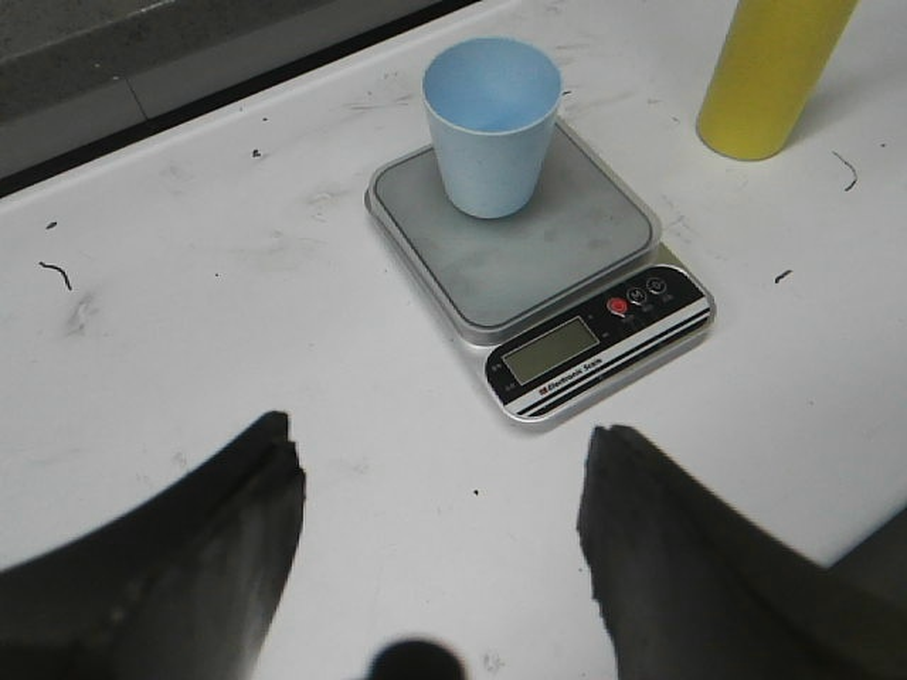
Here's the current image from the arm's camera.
Operator: What distance is the cup @ (489, 88) from the camera at (centimetres)? Roughly is fine. Leave out the unit.
Robot: 40
Operator: Actual length of the cup @ (489, 88), please. Answer in centimetres. Roughly is fine. Leave out the unit.
Robot: 10
Operator: gripper aperture needed for the cup @ (489, 88) (centimetres)? Roughly is fine. Leave out the unit.
Robot: 7
Operator: Any idea how far the cup @ (489, 88) is from the scale @ (564, 298) (centimetres)? Roughly is fine. Leave out the unit.
Robot: 13
Operator: How far is the yellow bottle from where the picture was taken (centimetres)? Roughly is fine. Leave out the unit.
Robot: 42
